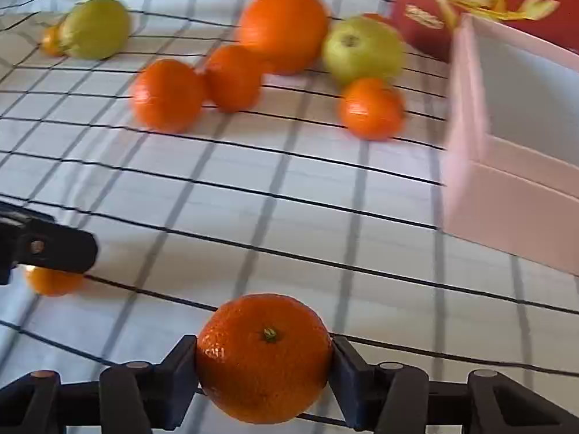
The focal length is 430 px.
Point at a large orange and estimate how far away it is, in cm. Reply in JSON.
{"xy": [262, 348], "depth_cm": 11.5}
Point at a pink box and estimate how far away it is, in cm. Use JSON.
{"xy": [568, 170], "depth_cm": 16.8}
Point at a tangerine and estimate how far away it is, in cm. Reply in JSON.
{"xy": [169, 92], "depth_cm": 24.6}
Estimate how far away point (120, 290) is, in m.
0.198
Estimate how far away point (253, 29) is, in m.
0.290
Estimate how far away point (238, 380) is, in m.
0.113
